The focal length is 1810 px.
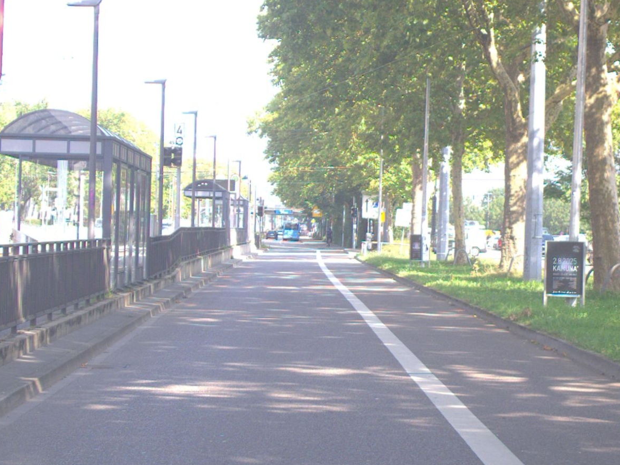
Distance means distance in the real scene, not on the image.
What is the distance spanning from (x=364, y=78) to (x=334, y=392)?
5196 centimetres

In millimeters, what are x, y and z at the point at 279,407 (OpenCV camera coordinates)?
(-253, 1458, 15194)

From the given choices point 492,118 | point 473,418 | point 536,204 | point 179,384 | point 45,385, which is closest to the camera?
point 473,418

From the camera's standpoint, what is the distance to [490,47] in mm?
56638

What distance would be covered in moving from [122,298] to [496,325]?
5862mm

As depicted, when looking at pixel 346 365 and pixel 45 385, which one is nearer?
pixel 45 385

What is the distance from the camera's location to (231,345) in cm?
2311

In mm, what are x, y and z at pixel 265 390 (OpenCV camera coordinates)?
(-413, 1455, 16836)

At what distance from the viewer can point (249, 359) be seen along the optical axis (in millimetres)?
20522

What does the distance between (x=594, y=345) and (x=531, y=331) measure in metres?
4.69

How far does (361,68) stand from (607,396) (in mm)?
51273

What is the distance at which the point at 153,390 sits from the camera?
1669 centimetres

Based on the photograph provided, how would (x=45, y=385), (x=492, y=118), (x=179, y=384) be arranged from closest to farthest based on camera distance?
(x=45, y=385), (x=179, y=384), (x=492, y=118)

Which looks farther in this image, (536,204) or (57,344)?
(536,204)

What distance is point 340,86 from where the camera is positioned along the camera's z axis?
6691 centimetres

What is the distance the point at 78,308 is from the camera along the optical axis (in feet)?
75.6

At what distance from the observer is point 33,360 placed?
1808 centimetres

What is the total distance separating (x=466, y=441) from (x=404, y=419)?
5.52ft

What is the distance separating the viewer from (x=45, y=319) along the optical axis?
1989 cm

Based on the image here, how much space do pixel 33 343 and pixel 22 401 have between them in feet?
11.8

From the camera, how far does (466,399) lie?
1580cm

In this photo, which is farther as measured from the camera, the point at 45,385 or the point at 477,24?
the point at 477,24

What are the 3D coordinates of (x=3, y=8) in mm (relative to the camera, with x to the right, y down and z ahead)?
(-3042, -2206, 18029)
